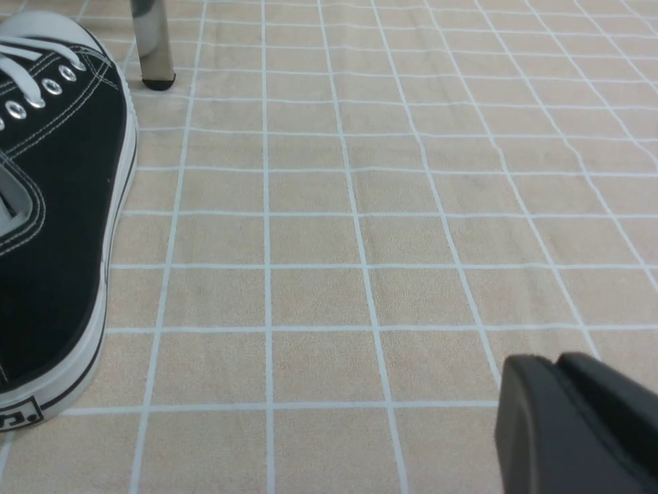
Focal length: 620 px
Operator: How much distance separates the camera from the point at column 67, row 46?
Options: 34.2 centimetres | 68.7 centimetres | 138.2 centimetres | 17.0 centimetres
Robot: 34.2 centimetres
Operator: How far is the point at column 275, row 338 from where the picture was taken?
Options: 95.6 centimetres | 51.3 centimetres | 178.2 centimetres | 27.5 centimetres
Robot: 27.5 centimetres
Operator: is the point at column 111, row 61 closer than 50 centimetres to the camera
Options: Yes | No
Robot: Yes
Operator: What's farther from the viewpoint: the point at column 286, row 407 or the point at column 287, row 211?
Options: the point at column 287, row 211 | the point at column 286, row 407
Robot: the point at column 287, row 211
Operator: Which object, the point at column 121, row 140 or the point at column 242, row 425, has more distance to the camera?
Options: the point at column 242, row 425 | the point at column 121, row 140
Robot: the point at column 121, row 140
